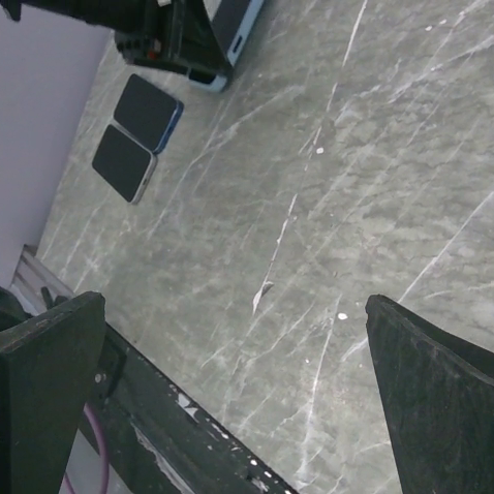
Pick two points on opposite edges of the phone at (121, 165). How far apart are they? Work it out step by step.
Physical span ≈ 7.0 cm
Endpoints: (109, 183), (138, 142)
Apparent span = √((138 − 109)² + (183 − 142)²) = 50 px
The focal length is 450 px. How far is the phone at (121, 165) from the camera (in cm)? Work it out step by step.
Distance from the camera = focal length × physical span / apparent span = 450 × 7.0 / 50 = 63.0 cm
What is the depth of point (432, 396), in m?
0.094
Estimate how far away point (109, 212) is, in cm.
61.1
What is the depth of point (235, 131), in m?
0.464
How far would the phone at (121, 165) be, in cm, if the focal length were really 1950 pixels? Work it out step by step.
Distance from the camera = focal length × physical span / apparent span = 1950 × 7.0 / 50 = 273.0 cm
